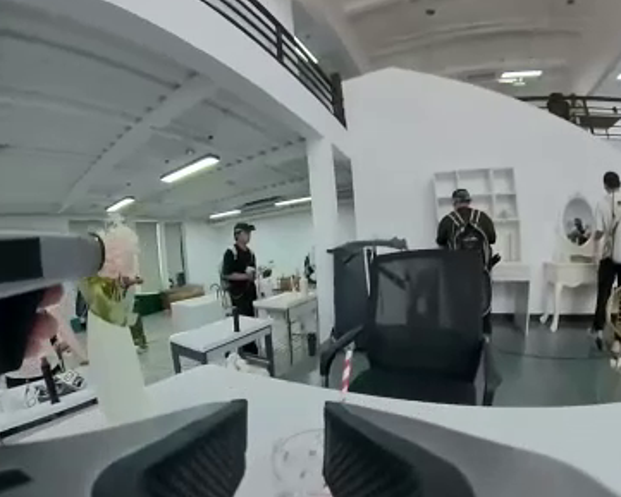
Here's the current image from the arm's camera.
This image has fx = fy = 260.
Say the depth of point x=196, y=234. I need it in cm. 694.4
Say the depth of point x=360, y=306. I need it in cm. 254.5
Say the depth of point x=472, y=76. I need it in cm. 662.0
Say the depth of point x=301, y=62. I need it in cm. 330.7
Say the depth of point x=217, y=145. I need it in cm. 360.1
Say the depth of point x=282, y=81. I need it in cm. 241.1
